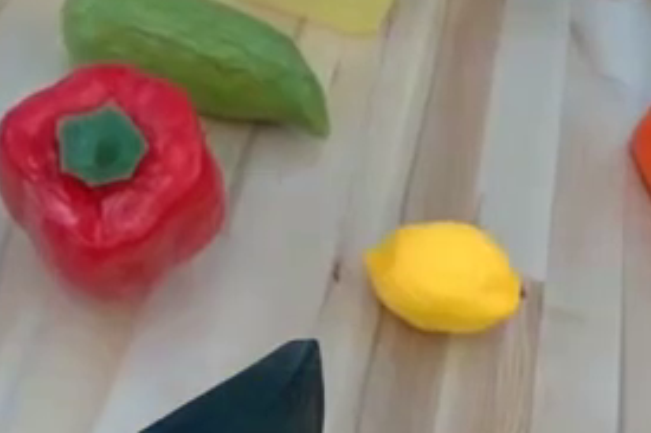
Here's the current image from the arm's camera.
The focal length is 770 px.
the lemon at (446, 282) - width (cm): 6.6
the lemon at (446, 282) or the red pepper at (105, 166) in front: red pepper
